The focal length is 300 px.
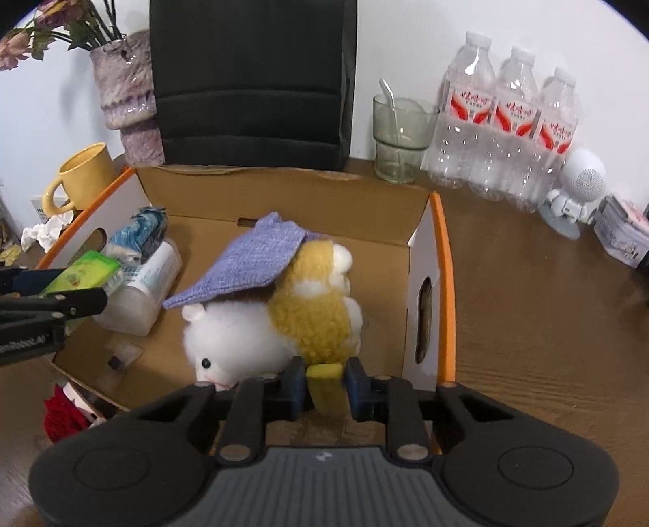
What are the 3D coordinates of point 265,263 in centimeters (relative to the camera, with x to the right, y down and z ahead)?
(-3.7, -1.8, 18.3)

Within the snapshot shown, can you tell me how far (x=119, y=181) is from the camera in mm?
265

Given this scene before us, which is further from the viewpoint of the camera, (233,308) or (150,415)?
(233,308)

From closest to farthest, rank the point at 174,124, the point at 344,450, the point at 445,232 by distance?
the point at 344,450 → the point at 445,232 → the point at 174,124

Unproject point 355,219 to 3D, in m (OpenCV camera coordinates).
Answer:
(0.030, -0.070, 0.288)

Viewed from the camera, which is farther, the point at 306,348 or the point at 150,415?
the point at 306,348

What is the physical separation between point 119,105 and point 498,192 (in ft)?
1.929

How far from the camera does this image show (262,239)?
0.214 metres

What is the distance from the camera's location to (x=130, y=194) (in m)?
0.288

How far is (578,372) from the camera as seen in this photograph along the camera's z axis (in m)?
0.212

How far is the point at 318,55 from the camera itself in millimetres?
239

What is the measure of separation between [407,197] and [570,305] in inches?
9.16

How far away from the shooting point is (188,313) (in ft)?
0.623

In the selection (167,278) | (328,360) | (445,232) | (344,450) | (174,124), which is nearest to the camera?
(344,450)

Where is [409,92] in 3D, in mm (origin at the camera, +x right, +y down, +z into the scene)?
(118, -282, 346)

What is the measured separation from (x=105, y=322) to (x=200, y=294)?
12.2cm

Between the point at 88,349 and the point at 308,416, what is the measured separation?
212mm

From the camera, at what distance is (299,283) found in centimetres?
19.4

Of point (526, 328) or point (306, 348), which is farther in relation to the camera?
point (526, 328)

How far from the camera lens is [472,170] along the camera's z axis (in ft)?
1.206

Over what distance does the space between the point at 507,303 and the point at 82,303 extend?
0.356 m

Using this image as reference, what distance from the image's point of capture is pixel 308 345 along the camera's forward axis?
0.567 ft

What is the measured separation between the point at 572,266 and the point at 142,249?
0.494 meters
